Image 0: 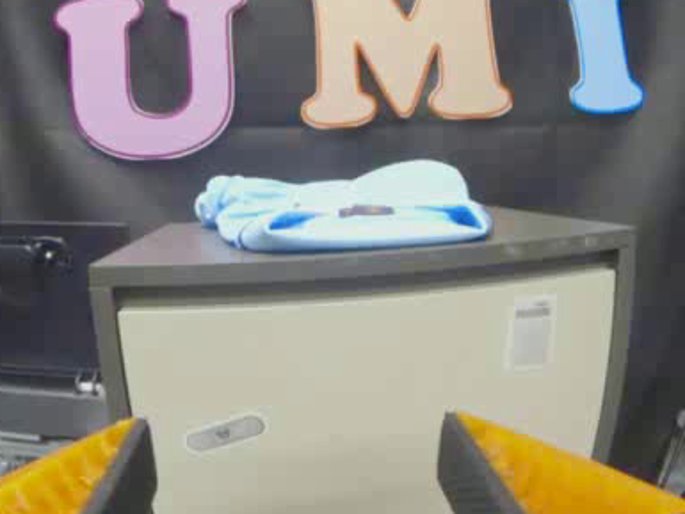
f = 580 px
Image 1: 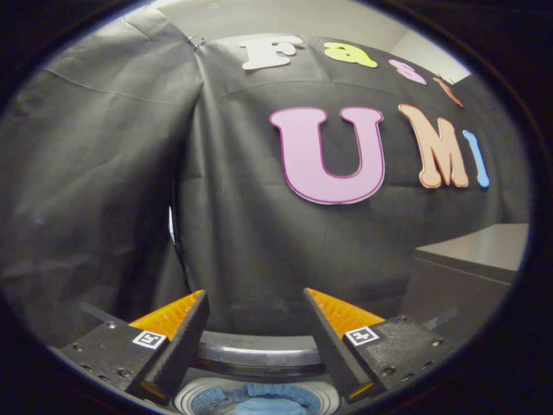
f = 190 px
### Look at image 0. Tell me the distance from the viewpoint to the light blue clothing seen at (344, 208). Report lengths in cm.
41.2

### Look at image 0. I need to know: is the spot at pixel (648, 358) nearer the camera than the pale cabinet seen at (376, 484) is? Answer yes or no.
No.

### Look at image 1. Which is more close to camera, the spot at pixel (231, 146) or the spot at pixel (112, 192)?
spot at pixel (112, 192)

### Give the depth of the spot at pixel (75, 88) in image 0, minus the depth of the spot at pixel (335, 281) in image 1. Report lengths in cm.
48.8

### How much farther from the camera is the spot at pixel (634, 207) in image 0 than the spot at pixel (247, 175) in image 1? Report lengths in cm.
62.5

